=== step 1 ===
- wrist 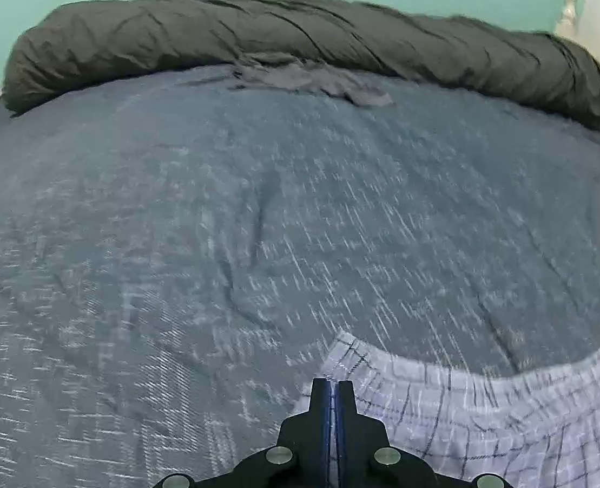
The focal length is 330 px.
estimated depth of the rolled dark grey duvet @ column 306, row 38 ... 620 millimeters
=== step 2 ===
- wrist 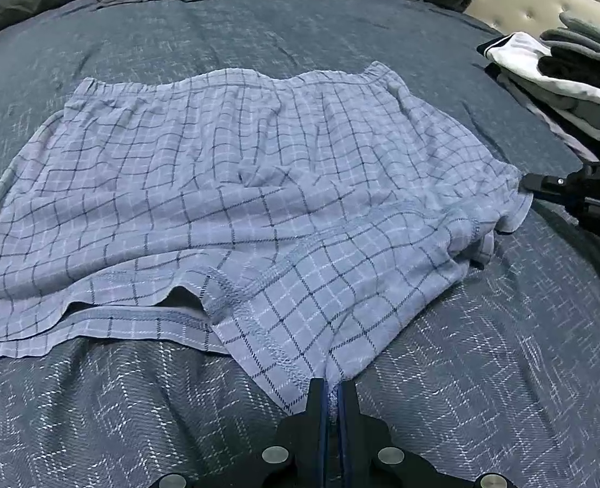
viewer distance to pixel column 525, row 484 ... 97 millimeters
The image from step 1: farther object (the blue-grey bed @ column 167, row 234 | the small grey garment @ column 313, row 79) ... the small grey garment
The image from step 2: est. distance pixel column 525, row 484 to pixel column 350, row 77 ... 346 millimeters
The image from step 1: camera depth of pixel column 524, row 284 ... 201 millimeters
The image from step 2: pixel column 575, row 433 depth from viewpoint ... 114 millimeters
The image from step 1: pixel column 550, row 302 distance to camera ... 190 millimeters
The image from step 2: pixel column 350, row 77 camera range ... 301 millimeters
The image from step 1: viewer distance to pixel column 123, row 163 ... 289 millimeters
